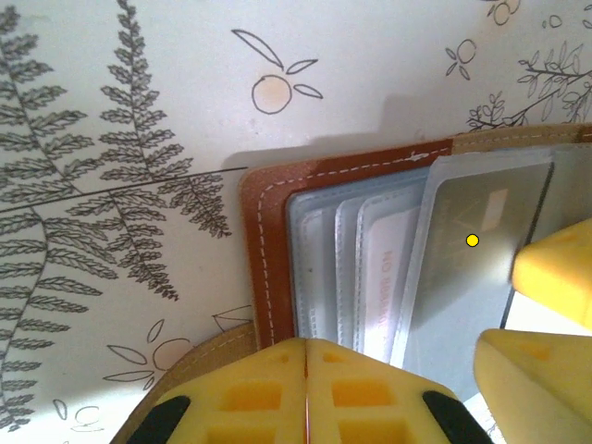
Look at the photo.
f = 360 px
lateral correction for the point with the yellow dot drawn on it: right
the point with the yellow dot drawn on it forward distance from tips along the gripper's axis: 16 millimeters
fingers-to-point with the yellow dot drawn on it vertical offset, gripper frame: up: 25 millimeters
